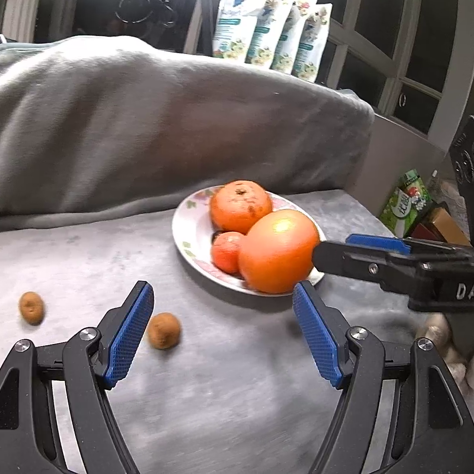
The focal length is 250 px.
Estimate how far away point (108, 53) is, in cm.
18.7
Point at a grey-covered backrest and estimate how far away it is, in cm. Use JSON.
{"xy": [76, 130], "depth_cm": 21.4}
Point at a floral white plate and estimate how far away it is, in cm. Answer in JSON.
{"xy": [193, 229], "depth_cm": 27.2}
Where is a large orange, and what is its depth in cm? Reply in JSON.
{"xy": [275, 254], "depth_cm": 18.0}
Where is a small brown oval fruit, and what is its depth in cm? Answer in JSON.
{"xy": [164, 328], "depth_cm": 16.8}
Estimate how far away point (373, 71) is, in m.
1.281
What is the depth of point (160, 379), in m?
0.153
